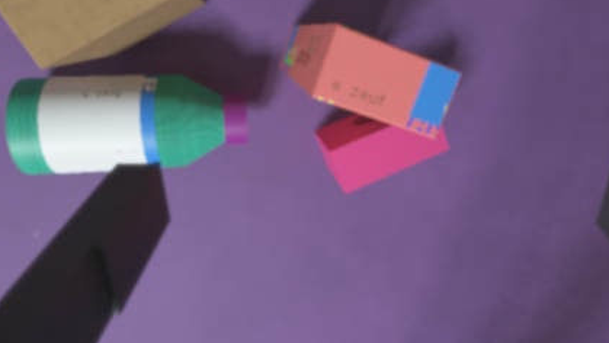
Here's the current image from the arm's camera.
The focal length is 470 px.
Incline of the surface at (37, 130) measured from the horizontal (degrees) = 6
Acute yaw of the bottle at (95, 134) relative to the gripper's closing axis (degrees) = 0
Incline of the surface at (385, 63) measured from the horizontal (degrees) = 0
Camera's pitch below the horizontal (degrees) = 71
